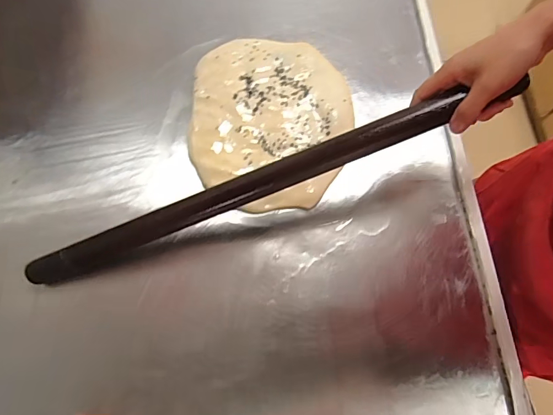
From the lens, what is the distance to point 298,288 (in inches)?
19.92

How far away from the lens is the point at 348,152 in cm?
44.4

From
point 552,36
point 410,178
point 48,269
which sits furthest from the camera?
point 410,178

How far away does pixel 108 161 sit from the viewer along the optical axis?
0.563 meters

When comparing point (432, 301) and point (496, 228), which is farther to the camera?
point (496, 228)

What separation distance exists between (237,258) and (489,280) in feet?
1.032

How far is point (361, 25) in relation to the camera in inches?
25.24

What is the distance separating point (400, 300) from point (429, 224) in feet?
0.354

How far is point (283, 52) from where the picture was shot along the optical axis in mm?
600

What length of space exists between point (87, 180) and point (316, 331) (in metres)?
0.369

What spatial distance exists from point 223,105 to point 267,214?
168 mm

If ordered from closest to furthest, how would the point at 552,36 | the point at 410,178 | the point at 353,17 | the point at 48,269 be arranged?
the point at 552,36 → the point at 48,269 → the point at 410,178 → the point at 353,17

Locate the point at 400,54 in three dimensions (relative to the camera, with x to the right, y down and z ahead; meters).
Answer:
(0.190, -0.233, 0.621)

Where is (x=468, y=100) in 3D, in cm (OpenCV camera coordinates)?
(19.2, -10.7, 40.5)

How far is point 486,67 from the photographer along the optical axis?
0.389 metres

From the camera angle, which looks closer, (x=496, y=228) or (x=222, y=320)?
(x=222, y=320)

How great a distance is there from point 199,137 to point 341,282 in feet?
0.881

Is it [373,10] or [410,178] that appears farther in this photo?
[373,10]

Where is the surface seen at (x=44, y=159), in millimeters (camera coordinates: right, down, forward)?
(-318, -66, 557)

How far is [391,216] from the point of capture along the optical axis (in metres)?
0.537

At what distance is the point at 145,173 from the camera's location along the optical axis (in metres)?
0.560

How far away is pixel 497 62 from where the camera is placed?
384 mm

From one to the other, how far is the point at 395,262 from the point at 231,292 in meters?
0.214
